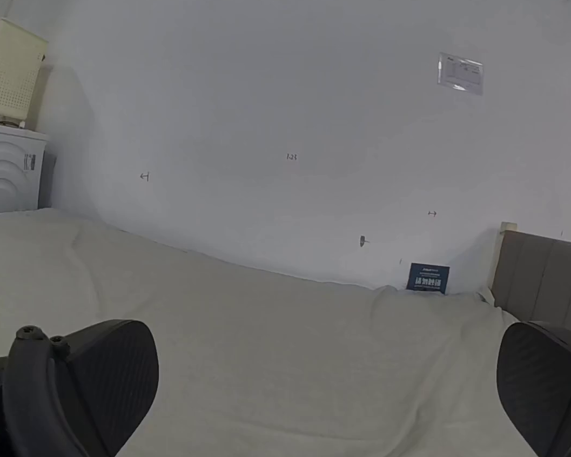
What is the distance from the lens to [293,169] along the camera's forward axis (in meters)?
1.204

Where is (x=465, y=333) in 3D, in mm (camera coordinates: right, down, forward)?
(487, 315, 736)

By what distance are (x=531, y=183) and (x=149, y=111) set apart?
179.3 cm

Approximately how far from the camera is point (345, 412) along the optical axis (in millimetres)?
443

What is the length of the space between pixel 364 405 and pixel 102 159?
4.808 feet

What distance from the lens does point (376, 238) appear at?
1195 mm

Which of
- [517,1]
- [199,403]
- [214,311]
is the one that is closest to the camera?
[199,403]

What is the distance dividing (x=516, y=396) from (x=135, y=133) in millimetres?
1510

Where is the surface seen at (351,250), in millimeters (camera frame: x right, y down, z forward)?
(263, 93, 1211)

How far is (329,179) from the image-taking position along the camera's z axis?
1.191m

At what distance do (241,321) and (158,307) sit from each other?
198mm

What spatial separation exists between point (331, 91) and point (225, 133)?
47.4 centimetres

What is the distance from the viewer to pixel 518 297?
0.857m

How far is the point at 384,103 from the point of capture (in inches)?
44.34

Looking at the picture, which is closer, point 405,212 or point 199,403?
point 199,403

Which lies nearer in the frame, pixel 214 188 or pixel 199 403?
pixel 199 403

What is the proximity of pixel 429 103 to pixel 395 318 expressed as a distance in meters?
0.869

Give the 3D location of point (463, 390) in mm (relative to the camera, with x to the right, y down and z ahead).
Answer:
(325, 332, 481)

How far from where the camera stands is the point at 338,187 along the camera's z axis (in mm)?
1190

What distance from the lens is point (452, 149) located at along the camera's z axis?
1.112 meters

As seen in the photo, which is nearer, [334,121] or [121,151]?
[334,121]

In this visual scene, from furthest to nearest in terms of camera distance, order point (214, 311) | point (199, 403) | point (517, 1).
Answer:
point (517, 1) → point (214, 311) → point (199, 403)

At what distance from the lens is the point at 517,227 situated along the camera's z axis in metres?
1.069
